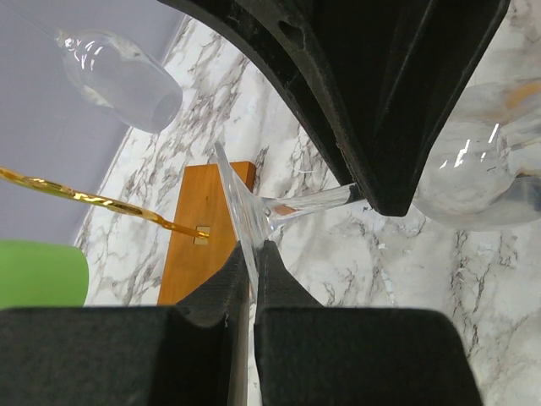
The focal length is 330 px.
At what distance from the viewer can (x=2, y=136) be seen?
0.509 metres

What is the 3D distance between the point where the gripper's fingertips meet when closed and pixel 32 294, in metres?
0.217

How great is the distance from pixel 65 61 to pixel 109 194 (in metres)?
0.403

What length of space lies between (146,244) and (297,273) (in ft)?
0.903

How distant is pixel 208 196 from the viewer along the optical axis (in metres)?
0.472

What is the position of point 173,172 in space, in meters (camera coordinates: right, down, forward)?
(-0.167, -0.057, 0.554)

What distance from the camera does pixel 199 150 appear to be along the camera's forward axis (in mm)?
538

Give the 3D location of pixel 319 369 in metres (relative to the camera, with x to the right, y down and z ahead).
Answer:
(0.004, 0.015, 0.030)

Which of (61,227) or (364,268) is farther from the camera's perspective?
(61,227)

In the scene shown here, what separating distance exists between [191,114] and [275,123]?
0.179m

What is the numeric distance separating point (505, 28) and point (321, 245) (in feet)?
1.021

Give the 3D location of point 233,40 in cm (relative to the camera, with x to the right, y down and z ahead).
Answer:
(-1.5, -6.3, 12.5)

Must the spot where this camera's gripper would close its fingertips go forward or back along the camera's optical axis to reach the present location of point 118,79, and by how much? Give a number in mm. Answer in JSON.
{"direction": "forward", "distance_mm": 133}

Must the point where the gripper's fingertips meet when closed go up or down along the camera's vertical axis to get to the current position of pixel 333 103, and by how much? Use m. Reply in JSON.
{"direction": "up", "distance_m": 0.052}

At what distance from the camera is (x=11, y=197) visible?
1.799 ft

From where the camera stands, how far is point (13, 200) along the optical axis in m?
0.551

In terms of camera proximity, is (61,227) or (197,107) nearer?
(197,107)

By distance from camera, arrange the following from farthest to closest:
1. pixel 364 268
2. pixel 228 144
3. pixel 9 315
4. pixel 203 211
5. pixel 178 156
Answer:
pixel 178 156
pixel 228 144
pixel 203 211
pixel 364 268
pixel 9 315

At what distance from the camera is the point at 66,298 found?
0.276 m

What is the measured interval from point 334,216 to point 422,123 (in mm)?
279

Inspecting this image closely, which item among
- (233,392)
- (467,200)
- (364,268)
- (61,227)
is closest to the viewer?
(233,392)

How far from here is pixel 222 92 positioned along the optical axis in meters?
0.549

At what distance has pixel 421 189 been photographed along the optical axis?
5.76 inches

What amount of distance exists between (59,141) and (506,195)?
0.657 m

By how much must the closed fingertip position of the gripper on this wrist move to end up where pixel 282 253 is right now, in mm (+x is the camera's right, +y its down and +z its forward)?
(18, 39, 264)

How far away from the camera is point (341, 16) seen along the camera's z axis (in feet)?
0.316

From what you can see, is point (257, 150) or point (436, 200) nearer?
point (436, 200)
